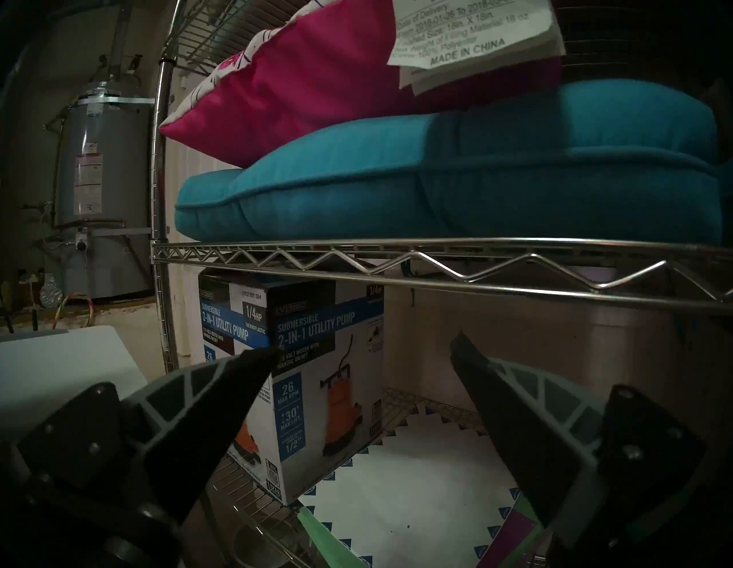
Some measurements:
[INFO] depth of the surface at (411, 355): 28 in
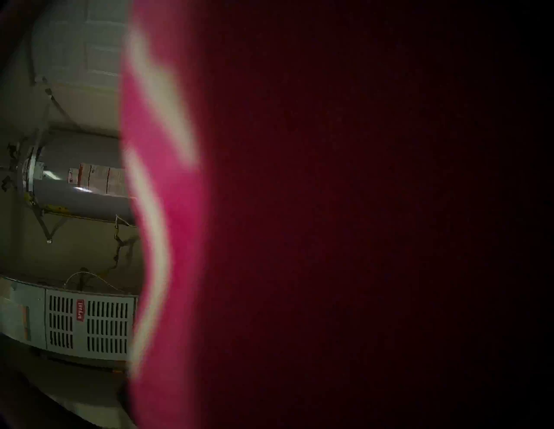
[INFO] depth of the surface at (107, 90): 43 in
